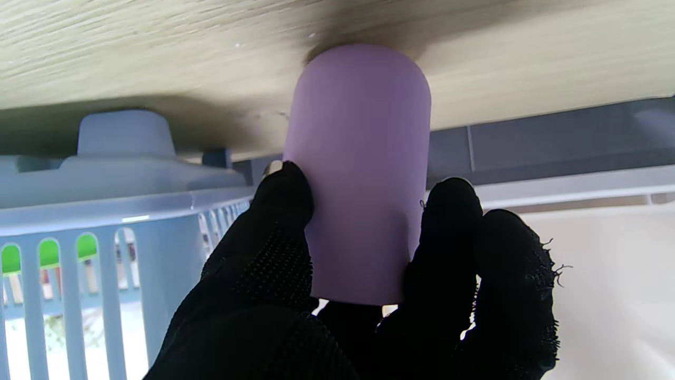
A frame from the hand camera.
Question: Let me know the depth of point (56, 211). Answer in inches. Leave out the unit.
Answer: 5.6

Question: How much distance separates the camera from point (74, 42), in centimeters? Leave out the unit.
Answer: 10.2

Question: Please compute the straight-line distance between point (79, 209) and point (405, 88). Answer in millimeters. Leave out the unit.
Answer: 165

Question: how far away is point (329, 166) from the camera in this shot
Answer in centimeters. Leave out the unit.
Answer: 11.0

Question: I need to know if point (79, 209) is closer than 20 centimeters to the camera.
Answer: Yes

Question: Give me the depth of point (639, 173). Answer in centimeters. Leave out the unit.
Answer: 37.2

